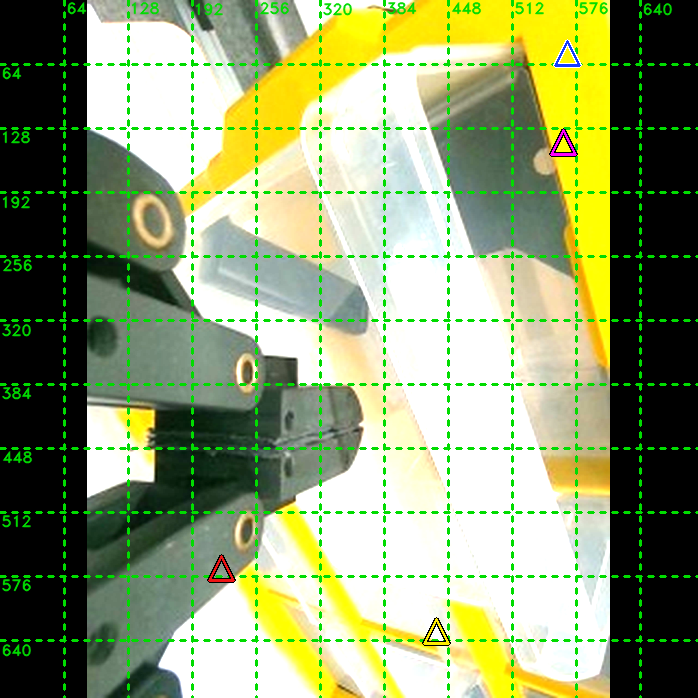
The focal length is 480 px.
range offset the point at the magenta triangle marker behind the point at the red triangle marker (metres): 0.030
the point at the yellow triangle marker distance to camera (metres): 0.220
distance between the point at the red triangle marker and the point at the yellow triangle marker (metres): 0.197
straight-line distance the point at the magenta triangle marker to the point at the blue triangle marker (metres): 0.015
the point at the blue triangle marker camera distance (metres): 0.089
